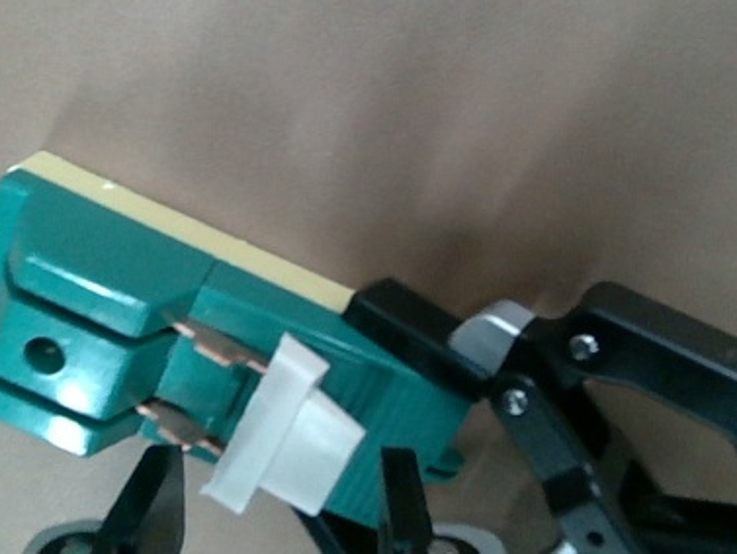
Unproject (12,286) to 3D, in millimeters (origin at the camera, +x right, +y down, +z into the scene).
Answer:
(-72, 2, 150)

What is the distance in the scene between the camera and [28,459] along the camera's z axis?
0.712ft

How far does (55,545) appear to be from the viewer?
118 millimetres

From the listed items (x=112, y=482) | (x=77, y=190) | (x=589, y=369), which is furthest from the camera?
(x=112, y=482)

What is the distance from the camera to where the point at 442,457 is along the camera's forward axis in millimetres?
180

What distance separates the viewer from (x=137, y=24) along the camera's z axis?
0.17 metres

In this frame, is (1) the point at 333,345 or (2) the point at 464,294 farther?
(2) the point at 464,294

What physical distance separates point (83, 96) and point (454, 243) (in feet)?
0.32

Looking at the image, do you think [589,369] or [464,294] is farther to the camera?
[464,294]

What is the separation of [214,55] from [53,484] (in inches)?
5.26

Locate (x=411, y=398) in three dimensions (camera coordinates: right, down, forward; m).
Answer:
(0.009, 0.027, 0.172)

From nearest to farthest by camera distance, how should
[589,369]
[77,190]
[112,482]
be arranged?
[589,369]
[77,190]
[112,482]

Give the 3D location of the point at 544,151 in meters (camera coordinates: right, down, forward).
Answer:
(0.041, -0.029, 0.176)

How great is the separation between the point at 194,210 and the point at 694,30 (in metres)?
0.12

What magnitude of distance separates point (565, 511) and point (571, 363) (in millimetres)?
30

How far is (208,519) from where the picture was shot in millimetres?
222

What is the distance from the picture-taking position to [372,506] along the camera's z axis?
183 millimetres

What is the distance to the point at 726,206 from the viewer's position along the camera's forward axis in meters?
0.18

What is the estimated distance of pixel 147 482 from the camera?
14.3cm

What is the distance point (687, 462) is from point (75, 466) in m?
0.17

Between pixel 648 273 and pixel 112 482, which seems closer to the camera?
pixel 648 273

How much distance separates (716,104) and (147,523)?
5.82 inches

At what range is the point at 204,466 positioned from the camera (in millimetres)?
215
